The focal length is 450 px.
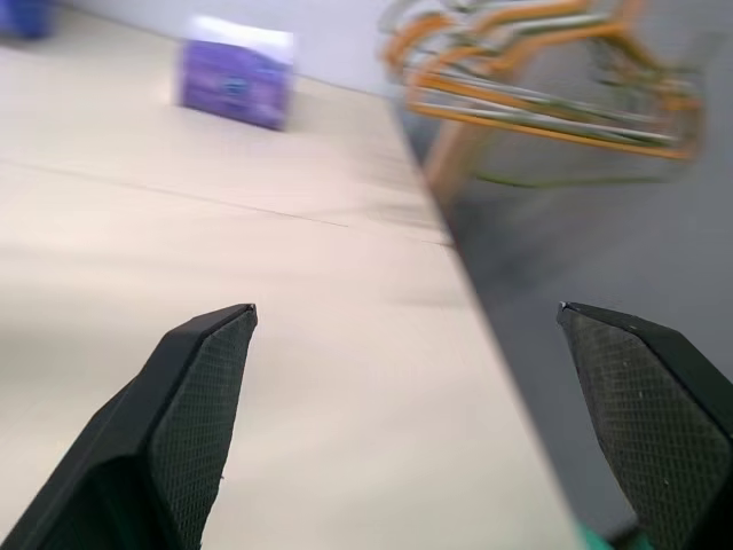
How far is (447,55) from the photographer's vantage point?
15.35 inches

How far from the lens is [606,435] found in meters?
0.09

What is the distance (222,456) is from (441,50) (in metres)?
0.41

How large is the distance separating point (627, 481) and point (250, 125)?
1.763 ft

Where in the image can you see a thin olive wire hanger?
(533, 185)

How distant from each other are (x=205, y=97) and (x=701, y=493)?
559mm

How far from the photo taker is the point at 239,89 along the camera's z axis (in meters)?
0.51

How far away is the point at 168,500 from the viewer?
0.06 metres

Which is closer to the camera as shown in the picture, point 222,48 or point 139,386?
point 139,386

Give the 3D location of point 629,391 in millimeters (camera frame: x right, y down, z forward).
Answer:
(47, 20, 78)

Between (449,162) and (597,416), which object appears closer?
(597,416)

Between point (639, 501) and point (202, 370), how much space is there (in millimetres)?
76

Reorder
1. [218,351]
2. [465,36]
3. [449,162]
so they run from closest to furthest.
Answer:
[218,351] → [465,36] → [449,162]

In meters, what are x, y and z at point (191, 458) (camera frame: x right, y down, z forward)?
(-0.026, 0.028, 0.069)

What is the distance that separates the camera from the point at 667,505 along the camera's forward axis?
6.8 cm

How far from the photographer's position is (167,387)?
0.07 m

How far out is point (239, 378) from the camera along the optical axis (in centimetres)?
9.4

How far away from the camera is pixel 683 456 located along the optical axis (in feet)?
0.21
